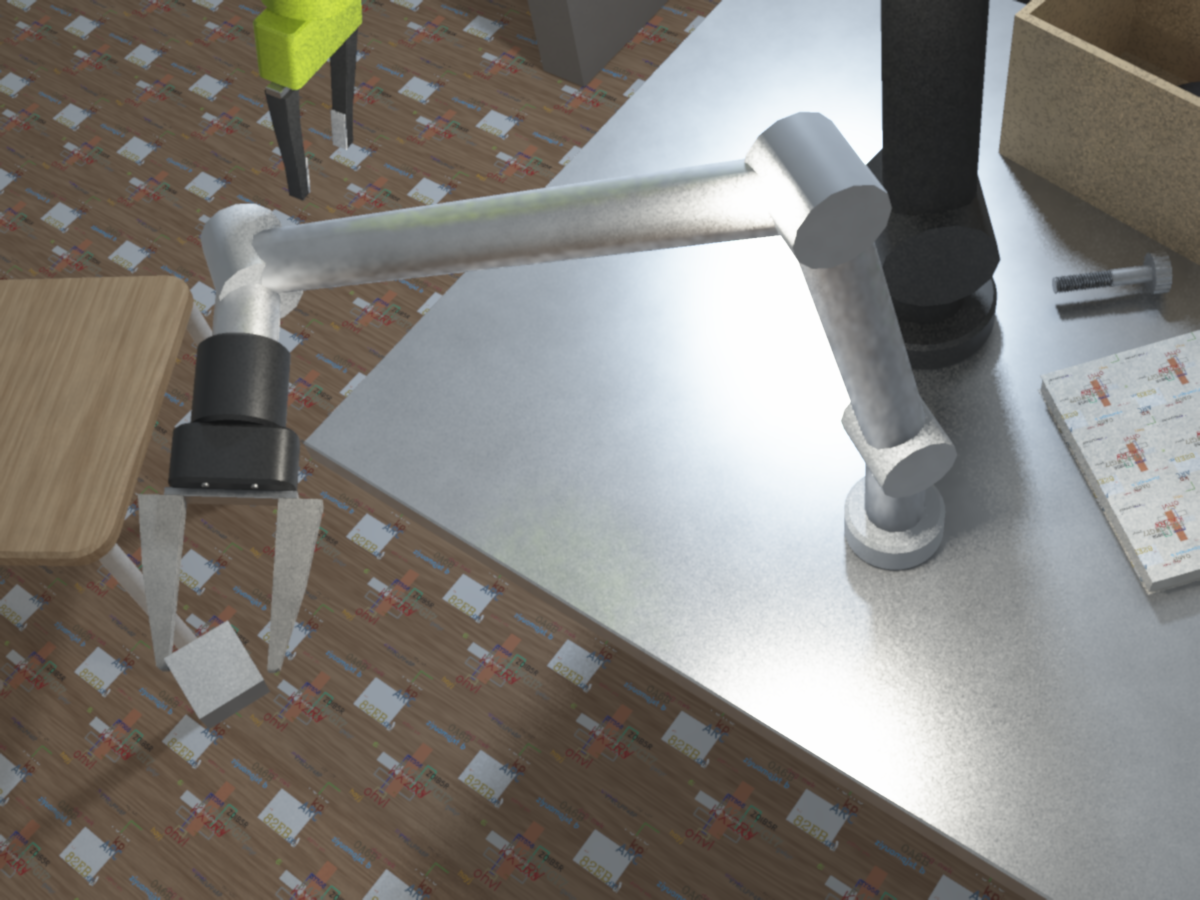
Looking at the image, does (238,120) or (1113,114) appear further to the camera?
(238,120)

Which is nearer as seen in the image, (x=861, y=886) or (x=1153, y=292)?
(x=1153, y=292)

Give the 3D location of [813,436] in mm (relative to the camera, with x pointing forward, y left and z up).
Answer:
(1249, -189, 12)

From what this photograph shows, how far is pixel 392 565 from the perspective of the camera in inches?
84.28

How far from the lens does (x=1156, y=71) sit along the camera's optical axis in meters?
1.43

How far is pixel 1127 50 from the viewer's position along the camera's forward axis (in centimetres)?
145.1

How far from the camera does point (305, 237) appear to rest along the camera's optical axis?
100.8 cm

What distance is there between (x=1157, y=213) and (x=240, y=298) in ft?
2.70

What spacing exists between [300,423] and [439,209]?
1429 millimetres

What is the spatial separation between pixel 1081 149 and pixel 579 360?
507 millimetres

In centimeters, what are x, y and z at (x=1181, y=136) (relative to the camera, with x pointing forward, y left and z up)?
(120.8, -49.9, 26.9)

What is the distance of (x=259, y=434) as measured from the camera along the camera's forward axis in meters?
1.00

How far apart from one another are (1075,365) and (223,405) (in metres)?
0.72

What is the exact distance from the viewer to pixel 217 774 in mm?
1990

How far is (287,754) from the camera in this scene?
199.1 cm

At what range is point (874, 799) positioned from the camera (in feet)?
3.53

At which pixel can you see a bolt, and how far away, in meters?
(1146, 274), 1.264 meters

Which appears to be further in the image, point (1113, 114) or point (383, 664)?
point (383, 664)
